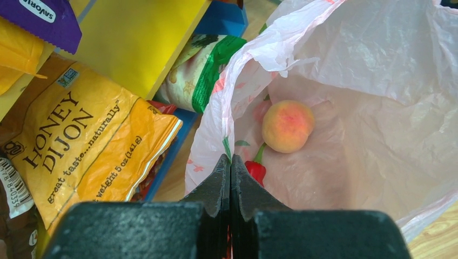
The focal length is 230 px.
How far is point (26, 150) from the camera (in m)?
0.25
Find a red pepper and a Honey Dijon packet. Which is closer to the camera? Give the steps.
Red pepper: at (255, 167), depth ≈ 35.1 cm
Honey Dijon packet: at (86, 136), depth ≈ 25.0 cm
Comparison: 25.0 < 35.1
Closer: Honey Dijon packet
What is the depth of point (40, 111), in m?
0.25
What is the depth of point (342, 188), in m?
0.34
